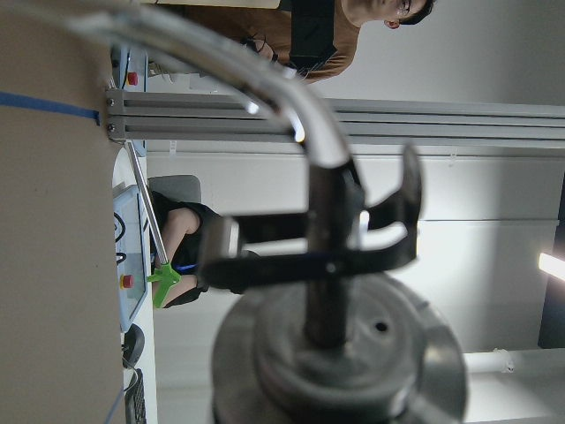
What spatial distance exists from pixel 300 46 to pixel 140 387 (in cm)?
103.1

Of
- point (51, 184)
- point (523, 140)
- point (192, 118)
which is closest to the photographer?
point (51, 184)

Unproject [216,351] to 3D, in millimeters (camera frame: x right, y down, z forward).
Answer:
(-29, 60, 176)

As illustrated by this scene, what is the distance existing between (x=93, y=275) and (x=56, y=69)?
0.783 ft

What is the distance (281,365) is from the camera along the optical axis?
161 millimetres

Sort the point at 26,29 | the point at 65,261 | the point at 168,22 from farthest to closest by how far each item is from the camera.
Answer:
the point at 65,261 > the point at 26,29 > the point at 168,22

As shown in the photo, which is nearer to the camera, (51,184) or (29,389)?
(29,389)

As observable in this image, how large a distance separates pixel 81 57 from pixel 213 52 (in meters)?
0.341

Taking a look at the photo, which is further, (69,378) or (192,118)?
(192,118)

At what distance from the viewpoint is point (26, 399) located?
0.339 metres

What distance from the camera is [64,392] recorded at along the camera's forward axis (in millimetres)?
413

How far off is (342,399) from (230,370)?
4.7 cm

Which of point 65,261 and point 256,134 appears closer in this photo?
point 65,261

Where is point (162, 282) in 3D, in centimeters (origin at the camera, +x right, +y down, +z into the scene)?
(-32.1, 19.1, 108.7)

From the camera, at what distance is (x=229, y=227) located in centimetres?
17.9

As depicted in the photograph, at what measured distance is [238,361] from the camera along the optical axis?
0.169m

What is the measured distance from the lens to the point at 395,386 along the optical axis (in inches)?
6.06

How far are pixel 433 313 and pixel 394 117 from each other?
43.6 cm

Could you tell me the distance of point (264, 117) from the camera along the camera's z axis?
1.795 feet

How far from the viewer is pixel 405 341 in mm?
168

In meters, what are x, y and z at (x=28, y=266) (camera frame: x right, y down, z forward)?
(-0.215, 0.047, 0.344)

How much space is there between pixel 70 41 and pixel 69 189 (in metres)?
0.156

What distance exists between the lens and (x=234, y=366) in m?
0.168
